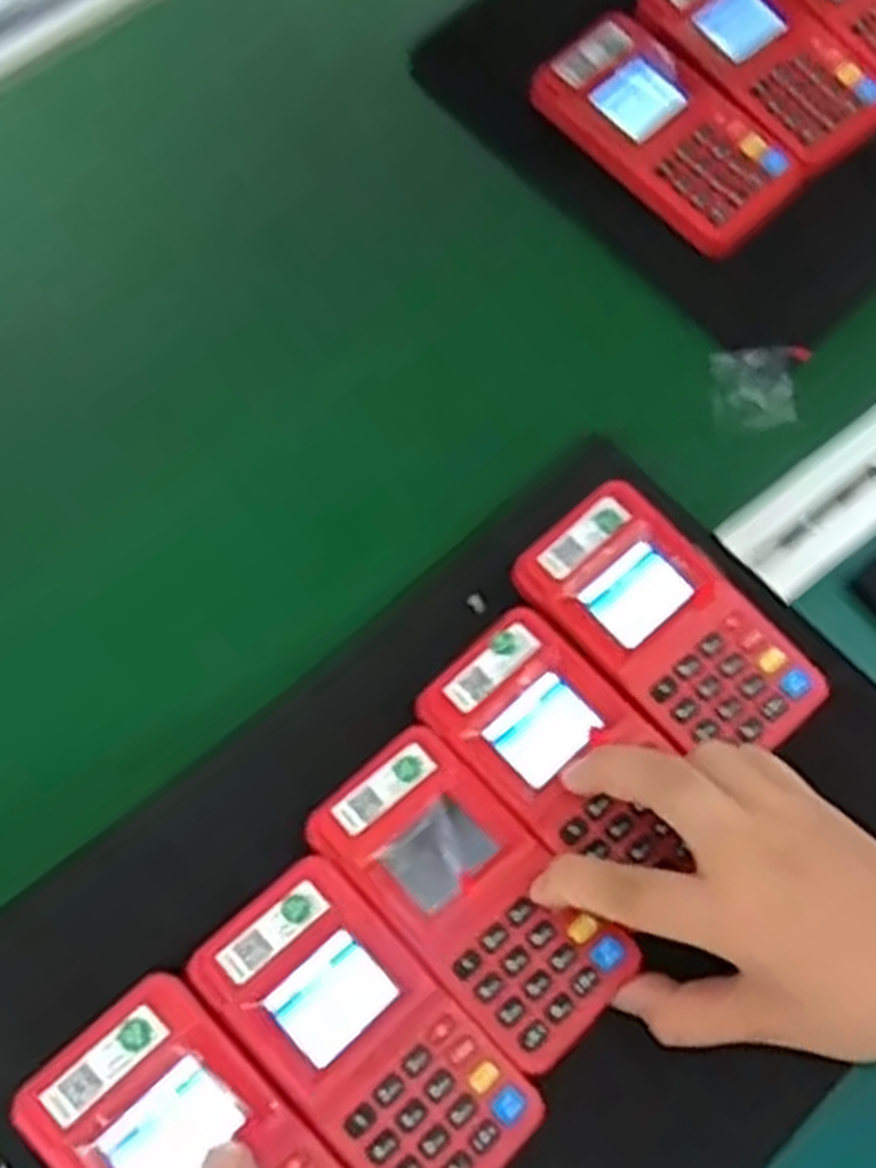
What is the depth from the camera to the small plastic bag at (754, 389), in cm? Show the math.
Edge pixels: (710, 357), (810, 357)
Actual span across the line of sight ≈ 4.6 cm
Span in pixels = 810 − 710 = 100 px
Focal length ≈ 1190 px
Distance = focal length × actual span / span in pixels = 1190 × 4.6 / 100 = 54.7 cm
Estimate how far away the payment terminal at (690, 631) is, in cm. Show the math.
Edge pixels: (560, 520), (787, 739)
Actual span across the line of sight ≈ 12.8 cm
Span in pixels = √((787 − 560)² + (739 − 520)²) = 315 px
Distance = focal length × actual span / span in pixels = 1190 × 12.8 / 315 = 48.4 cm
